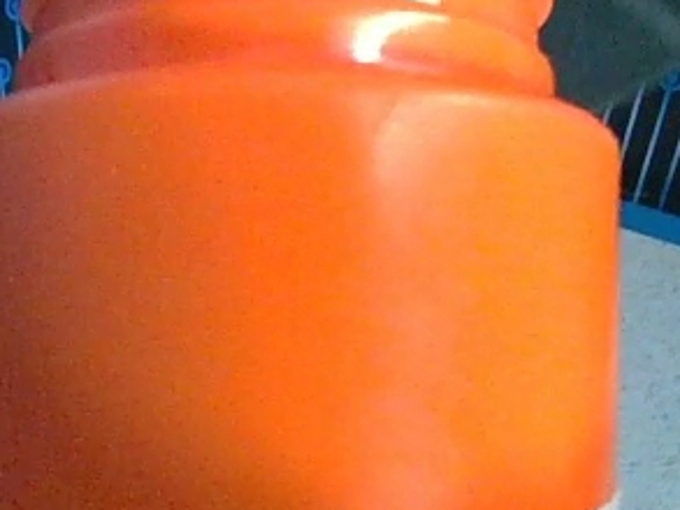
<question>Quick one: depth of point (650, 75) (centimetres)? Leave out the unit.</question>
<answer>14.5</answer>
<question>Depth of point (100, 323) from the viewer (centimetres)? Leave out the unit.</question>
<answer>5.0</answer>
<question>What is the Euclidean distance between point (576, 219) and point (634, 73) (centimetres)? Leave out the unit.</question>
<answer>9.5</answer>
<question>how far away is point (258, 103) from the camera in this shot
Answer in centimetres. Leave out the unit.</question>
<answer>4.9</answer>
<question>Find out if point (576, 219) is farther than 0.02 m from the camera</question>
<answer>Yes</answer>
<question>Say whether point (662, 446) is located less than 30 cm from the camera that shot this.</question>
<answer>No</answer>
